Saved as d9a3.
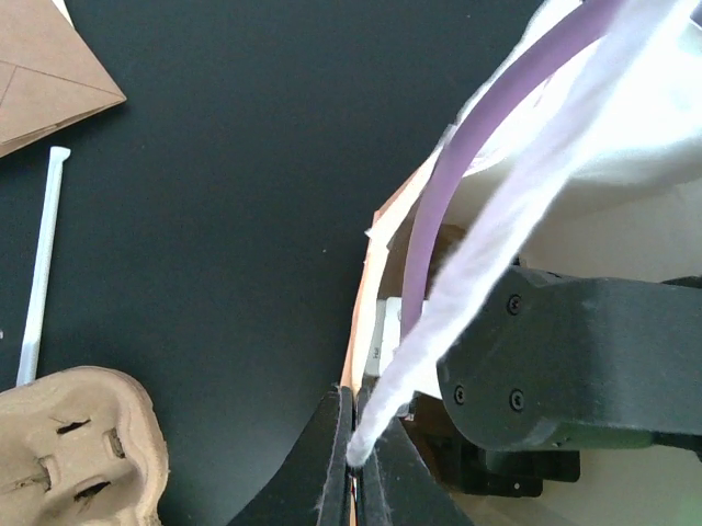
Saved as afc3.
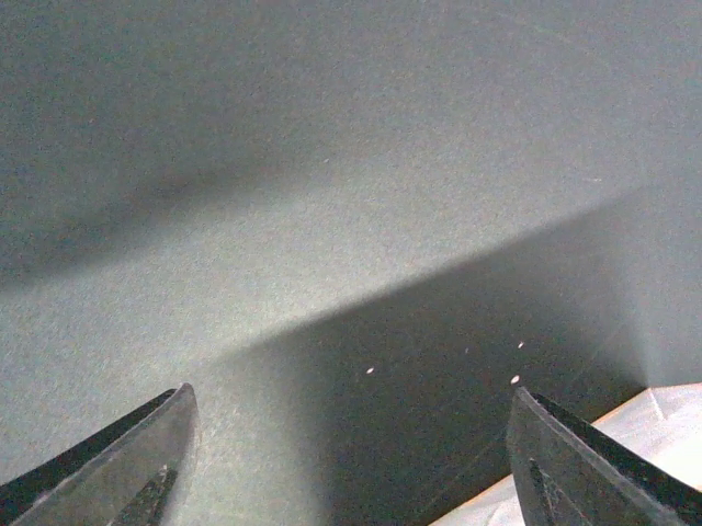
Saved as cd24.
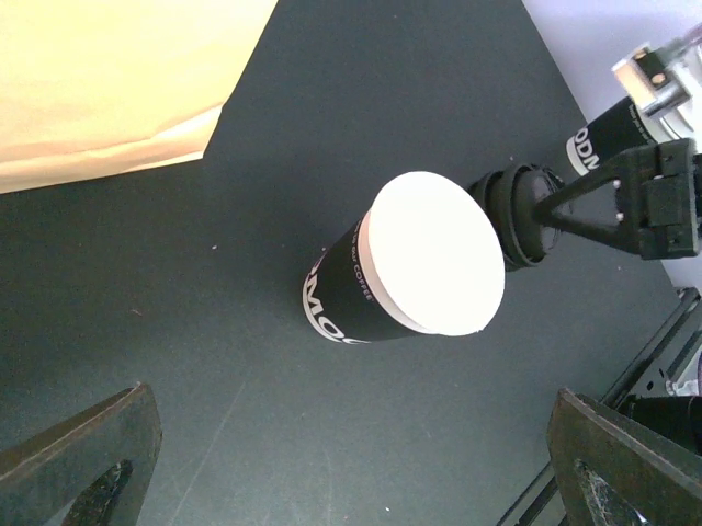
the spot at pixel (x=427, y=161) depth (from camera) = 16 inches
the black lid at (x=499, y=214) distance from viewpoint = 13 inches
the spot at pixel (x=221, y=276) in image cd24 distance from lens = 11 inches
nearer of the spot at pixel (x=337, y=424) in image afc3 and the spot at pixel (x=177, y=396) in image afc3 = the spot at pixel (x=177, y=396) in image afc3
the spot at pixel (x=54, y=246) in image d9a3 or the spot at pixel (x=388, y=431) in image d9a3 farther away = the spot at pixel (x=54, y=246) in image d9a3
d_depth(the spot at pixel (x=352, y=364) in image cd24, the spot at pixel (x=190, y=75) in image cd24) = 4 inches
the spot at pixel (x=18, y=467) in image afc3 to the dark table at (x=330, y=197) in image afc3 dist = 5 inches
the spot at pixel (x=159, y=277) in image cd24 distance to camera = 10 inches
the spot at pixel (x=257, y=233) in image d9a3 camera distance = 15 inches
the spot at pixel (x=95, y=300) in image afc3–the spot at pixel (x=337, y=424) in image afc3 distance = 4 inches
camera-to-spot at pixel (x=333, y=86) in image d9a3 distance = 17 inches
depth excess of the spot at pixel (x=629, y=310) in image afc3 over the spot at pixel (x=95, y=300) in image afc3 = 4 inches
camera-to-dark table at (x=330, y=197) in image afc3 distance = 6 inches
